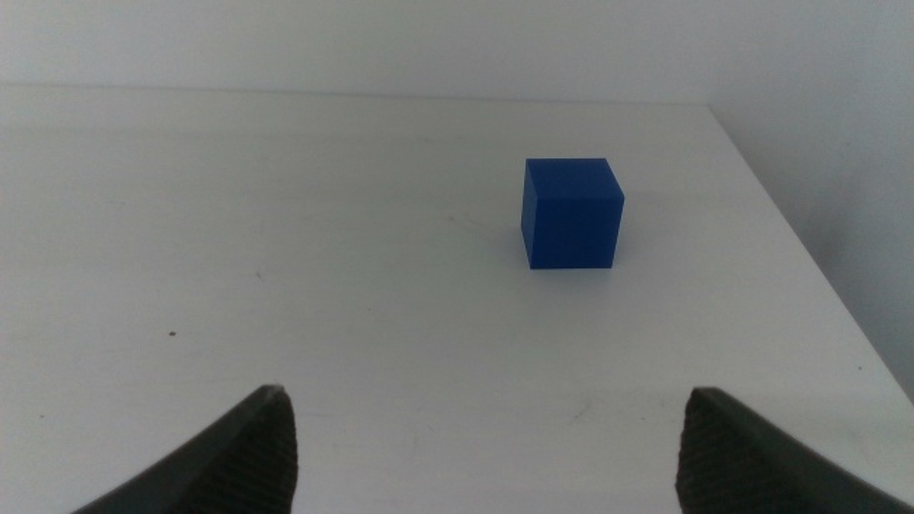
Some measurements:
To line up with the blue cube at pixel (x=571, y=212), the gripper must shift right.
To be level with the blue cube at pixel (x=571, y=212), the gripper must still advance 263 mm.
